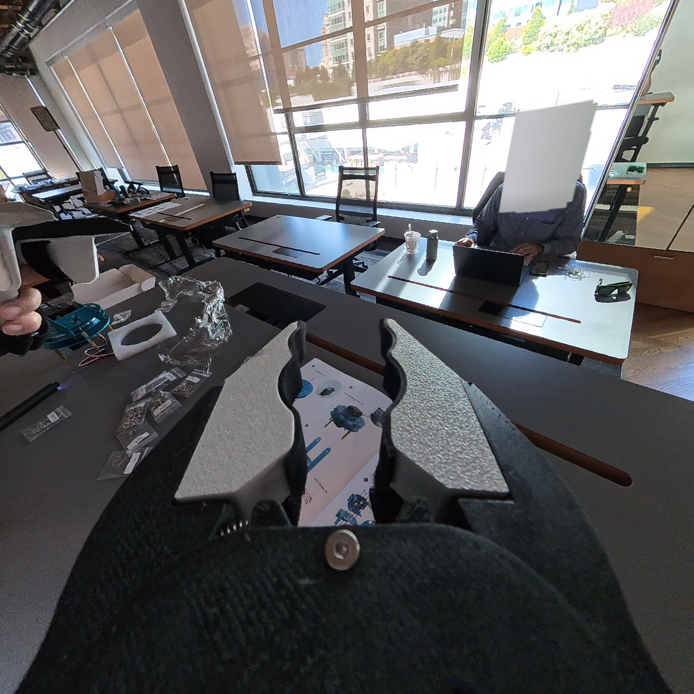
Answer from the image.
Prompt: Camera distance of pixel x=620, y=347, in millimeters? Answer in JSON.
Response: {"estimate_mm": 1048}

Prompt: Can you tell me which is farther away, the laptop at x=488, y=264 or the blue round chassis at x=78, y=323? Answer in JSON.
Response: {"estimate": "laptop"}

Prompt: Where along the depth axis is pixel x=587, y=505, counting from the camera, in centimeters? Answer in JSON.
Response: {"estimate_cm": 30.3}

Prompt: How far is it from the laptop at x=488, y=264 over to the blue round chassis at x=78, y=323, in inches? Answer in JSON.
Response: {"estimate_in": 58.2}

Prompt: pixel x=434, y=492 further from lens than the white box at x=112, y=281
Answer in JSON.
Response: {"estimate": false}

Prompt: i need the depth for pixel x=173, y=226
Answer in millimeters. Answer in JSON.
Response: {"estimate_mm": 2591}

